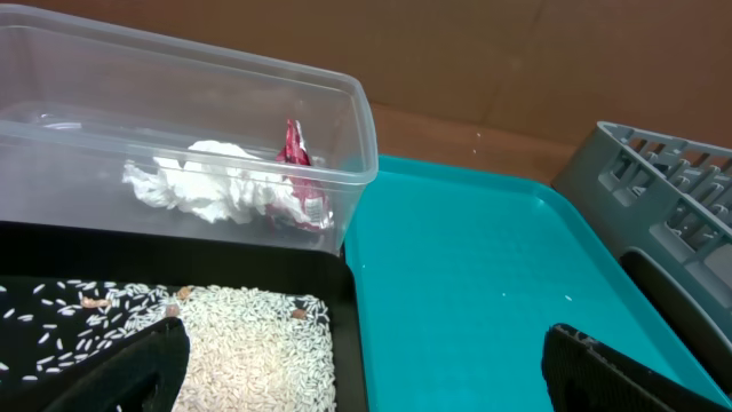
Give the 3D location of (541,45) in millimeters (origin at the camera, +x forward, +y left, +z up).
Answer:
(572, -270, 251)

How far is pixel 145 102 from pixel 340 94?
19.6 cm

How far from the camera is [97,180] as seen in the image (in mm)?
227

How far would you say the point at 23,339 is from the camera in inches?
8.35

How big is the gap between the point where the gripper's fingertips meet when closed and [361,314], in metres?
0.195

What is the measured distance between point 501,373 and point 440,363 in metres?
0.048

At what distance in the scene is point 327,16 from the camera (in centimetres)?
52.3

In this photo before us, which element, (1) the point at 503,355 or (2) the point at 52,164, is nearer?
(2) the point at 52,164

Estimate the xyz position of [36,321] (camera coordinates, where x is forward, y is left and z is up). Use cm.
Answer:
(22.1, 19.9, -6.9)

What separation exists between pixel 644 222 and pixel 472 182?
0.189 m

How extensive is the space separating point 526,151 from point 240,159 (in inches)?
20.68

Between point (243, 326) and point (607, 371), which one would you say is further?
point (243, 326)

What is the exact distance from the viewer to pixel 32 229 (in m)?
0.225

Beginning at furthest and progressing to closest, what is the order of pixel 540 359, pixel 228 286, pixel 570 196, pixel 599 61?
pixel 599 61 > pixel 570 196 > pixel 540 359 > pixel 228 286

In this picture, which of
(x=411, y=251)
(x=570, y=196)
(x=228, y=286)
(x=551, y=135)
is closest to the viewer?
(x=228, y=286)

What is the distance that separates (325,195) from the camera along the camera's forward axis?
24.7 cm

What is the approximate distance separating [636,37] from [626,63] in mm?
41

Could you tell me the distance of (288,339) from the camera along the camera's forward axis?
25.1 cm

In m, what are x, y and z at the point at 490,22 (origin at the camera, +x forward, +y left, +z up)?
(0.545, -0.181, 0.273)

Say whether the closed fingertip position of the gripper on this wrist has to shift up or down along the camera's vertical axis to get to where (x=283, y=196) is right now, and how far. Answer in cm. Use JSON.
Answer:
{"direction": "up", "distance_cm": 4.1}

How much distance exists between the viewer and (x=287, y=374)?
0.232m

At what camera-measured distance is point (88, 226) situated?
253mm

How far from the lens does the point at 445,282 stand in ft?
1.092

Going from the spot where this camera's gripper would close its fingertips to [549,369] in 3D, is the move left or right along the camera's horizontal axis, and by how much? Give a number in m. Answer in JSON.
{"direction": "right", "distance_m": 0.047}

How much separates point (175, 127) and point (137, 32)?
9.3 centimetres

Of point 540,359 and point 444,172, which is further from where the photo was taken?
point 444,172

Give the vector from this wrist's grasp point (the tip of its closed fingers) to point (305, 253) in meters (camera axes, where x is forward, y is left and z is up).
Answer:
(0.169, 0.043, 0.001)
